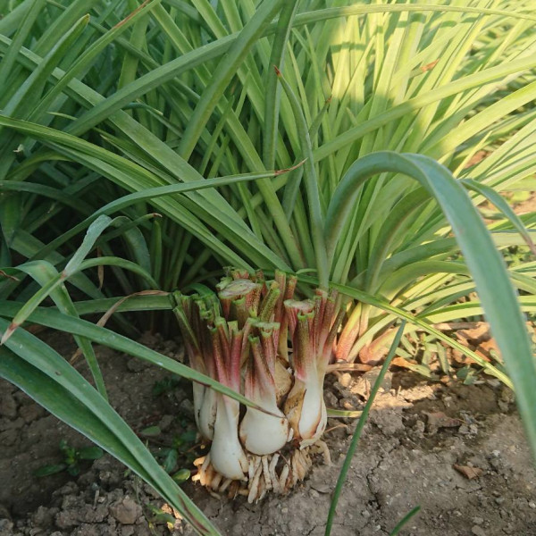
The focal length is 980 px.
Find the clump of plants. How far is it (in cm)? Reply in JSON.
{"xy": [261, 372], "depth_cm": 55.7}
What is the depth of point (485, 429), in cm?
64.0
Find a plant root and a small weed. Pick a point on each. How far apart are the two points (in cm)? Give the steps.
Plant root: at (262, 473), depth ≈ 57.9 cm
Small weed: at (71, 459), depth ≈ 59.7 cm
Offset across the image ≈ 11.7 cm
Depth offset = 59.7 - 57.9 = 1.8 cm
Distance = √(offset across the image² + depth offset²) = √(11.7² + 1.8²) = 11.8 cm
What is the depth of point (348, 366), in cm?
65.8
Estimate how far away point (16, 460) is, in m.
0.606
